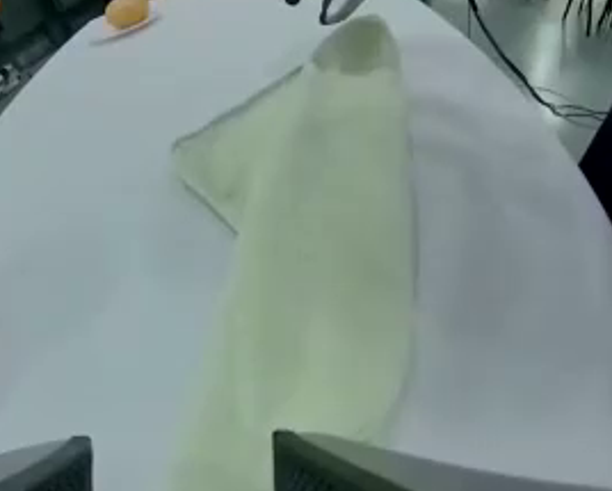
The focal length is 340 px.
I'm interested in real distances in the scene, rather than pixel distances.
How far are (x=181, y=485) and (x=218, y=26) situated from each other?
570mm

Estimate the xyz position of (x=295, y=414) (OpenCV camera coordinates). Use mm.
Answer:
(-1, 84, 165)

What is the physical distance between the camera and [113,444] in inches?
5.71

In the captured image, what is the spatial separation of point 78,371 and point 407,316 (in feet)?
0.649

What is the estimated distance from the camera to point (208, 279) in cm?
20.9

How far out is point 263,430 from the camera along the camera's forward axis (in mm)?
159

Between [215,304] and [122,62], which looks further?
[122,62]

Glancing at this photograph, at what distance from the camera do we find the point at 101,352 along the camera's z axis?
0.175 m

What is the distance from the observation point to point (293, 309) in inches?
7.71

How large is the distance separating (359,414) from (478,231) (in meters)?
0.145

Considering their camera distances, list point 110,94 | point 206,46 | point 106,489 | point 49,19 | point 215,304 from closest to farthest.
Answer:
point 106,489
point 215,304
point 110,94
point 206,46
point 49,19

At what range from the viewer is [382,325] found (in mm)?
195

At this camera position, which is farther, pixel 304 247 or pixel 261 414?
pixel 304 247

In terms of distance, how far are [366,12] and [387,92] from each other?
260 mm

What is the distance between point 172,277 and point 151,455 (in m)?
0.111

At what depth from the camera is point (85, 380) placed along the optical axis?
16.4 centimetres

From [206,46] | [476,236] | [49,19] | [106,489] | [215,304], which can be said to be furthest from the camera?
[49,19]

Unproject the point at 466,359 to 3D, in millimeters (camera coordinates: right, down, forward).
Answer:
(90, 59, 187)

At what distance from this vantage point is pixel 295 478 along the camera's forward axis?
0.078m

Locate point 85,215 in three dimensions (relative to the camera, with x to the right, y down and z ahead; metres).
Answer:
(-0.178, -0.028, 0.243)

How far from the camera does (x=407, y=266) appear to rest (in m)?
0.216

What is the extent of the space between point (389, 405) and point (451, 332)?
2.17 inches

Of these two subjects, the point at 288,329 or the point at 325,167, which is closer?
the point at 288,329
